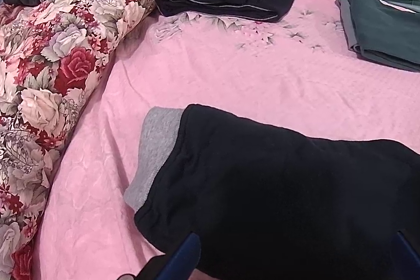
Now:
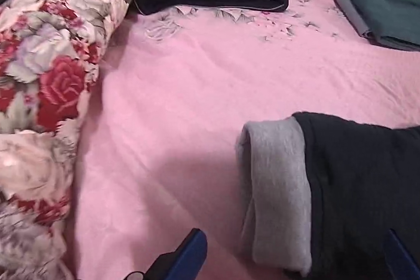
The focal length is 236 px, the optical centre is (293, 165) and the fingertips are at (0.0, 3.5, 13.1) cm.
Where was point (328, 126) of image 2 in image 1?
[201, 117]
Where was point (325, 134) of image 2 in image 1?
[195, 122]
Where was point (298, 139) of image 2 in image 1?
[175, 123]
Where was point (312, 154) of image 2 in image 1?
[181, 136]
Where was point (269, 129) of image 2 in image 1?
[160, 113]
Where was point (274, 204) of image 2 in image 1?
[142, 163]
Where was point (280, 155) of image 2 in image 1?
[157, 132]
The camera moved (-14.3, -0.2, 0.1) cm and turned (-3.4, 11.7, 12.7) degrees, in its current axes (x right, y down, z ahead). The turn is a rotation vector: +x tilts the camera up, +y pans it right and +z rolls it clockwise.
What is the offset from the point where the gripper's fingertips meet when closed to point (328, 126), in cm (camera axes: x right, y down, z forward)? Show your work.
Same point in image 1: (201, 117)
Lens distortion: small
Corrected for the turn = (201, 117) rotated by (3.4, -11.7, -12.7) degrees = (127, 126)
Disparity in x = 127 - 328 = -201 px
Pixels from centre = 127 - 293 = -166 px
Depth = (focal length * move right - pixels from centre * move ahead) / disparity = (236 * (-14.3) - (-166) * 0.1) / (-201) = (-3374.8 - (-16.6)) / (-201) = -3358.2 / (-201) = 16.7 cm
Right of the camera = (x - centre x) * depth / focal length = (328 - 293) * 16.7 / 236 = 2.5 cm
Down from the camera = (y - centre y) * depth / focal length = (126 - 165) * 16.7 / 236 = -2.8 cm
Offset = (right, down, depth) - fingertips = (2.5, -2.8, 16.7) - (0.0, 3.5, 13.1) = (2.5, -6.3, 3.6) cm
Would the fingertips close on that exact spot? no
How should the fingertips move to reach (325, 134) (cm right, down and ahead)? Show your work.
Same point in image 1: (195, 122)
Lens distortion: small
Corrected for the turn = (195, 122) rotated by (3.4, -11.7, -12.7) degrees = (121, 133)
Disparity in x = 121 - 325 = -204 px
Pixels from centre = 121 - 293 = -172 px
Depth = (focal length * move right - pixels from centre * move ahead) / disparity = (236 * (-14.3) - (-172) * 0.1) / (-204) = (-3374.8 - (-17.2)) / (-204) = -3357.6 / (-204) = 16.5 cm
Right of the camera = (x - centre x) * depth / focal length = (325 - 293) * 16.5 / 236 = 2.2 cm
Down from the camera = (y - centre y) * depth / focal length = (134 - 165) * 16.5 / 236 = -2.2 cm
Offset = (right, down, depth) - fingertips = (2.2, -2.2, 16.5) - (0.0, 3.5, 13.1) = (2.2, -5.7, 3.4) cm
Would the fingertips close on that exact spot? no
